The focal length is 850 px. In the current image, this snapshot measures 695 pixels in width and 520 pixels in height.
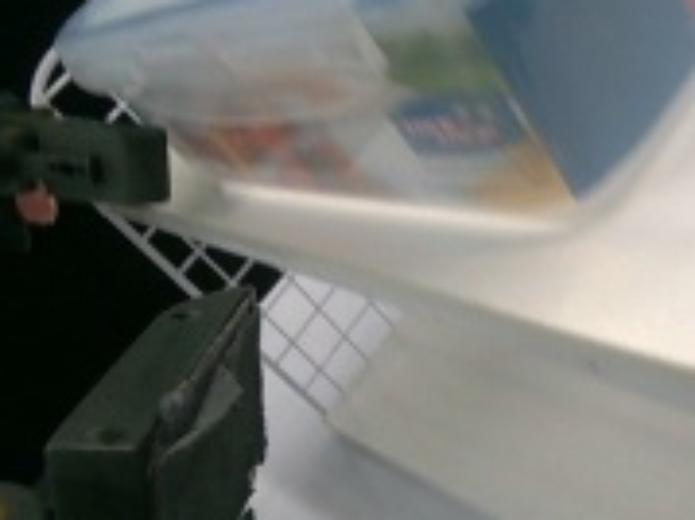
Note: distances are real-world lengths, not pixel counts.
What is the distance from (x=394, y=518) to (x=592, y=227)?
0.955 feet

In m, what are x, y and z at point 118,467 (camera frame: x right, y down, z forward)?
(-0.019, 0.017, 0.071)

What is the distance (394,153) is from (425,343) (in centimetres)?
29.9

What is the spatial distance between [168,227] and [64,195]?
0.137ft

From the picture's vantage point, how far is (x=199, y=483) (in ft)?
0.266

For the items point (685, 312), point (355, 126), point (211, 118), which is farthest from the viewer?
point (211, 118)

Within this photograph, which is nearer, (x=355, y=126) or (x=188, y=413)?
(x=188, y=413)

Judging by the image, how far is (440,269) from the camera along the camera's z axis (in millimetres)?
191

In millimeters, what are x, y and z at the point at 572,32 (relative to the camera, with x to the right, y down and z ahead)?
(42, -42, 155)

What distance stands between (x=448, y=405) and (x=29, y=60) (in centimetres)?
88.6

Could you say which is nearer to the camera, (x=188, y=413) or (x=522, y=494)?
(x=188, y=413)

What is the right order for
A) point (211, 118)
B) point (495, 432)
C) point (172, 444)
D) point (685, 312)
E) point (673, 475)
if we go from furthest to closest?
point (495, 432), point (673, 475), point (211, 118), point (685, 312), point (172, 444)

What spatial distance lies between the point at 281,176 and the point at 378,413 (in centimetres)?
24.2

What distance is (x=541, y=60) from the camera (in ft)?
0.500

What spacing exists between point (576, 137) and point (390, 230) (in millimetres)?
64

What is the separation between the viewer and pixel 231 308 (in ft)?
0.316

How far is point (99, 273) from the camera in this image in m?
1.157

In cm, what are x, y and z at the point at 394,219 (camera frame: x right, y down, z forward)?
(1.2, -1.0, 21.6)

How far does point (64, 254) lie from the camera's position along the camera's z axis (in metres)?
1.133

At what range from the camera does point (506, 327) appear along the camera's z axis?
17.1cm

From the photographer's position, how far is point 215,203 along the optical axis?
0.946 ft

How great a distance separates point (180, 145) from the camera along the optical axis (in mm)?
292
